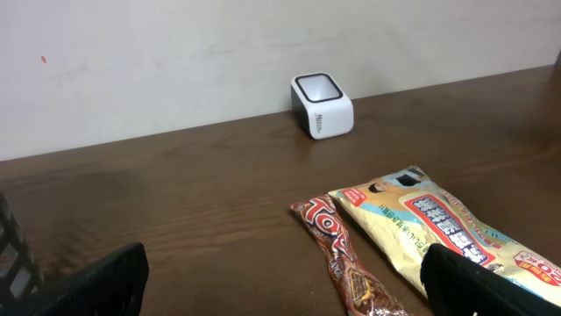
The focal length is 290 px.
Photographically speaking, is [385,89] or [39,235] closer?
[39,235]

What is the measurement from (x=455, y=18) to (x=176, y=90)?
0.654 metres

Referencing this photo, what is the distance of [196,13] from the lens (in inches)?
19.88

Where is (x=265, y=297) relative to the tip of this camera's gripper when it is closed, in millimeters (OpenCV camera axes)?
(-16, 96, 170)

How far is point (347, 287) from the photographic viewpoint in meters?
0.245

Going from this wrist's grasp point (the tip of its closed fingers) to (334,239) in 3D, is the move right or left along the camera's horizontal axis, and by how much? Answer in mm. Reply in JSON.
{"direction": "right", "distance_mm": 54}

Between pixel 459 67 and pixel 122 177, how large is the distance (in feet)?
2.665

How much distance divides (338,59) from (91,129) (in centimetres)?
52.2

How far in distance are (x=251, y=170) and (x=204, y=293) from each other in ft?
0.689

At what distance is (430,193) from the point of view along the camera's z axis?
30.8cm

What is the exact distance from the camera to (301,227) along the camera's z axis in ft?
1.108

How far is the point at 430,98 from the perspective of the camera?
2.166 ft

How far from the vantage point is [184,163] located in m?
0.478

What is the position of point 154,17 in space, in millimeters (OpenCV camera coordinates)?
(-222, -245, 488)

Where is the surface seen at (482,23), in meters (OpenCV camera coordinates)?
(0.490, -0.332, 0.690)

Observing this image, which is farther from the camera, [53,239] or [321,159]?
[321,159]

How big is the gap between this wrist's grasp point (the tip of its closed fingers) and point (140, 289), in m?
0.046

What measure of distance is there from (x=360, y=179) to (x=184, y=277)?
0.261m

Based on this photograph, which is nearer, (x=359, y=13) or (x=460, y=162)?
(x=460, y=162)

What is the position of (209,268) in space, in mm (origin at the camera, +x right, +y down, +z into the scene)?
(-77, 114, 296)

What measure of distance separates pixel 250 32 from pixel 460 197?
450 millimetres

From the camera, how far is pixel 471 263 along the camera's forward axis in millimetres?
76

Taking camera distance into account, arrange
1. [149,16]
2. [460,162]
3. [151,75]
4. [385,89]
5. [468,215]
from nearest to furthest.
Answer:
[468,215], [460,162], [149,16], [151,75], [385,89]

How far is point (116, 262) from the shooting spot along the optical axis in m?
0.079

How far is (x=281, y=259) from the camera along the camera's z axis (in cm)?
30.0

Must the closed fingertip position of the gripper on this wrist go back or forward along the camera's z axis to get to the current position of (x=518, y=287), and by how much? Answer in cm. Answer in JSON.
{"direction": "back", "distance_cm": 3.1}

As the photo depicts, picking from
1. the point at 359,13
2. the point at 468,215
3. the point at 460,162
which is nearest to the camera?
the point at 468,215
